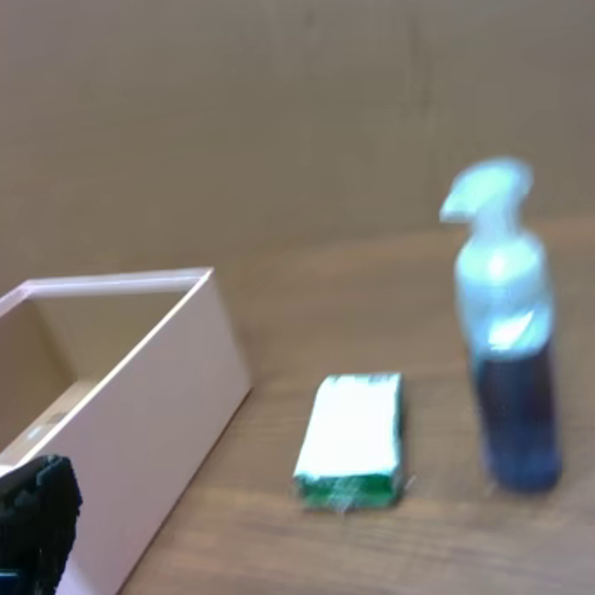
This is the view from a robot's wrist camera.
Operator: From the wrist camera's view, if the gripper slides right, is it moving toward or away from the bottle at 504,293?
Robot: toward
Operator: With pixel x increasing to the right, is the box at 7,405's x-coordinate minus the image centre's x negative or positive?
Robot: negative
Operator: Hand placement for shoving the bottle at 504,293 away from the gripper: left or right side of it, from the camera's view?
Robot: left
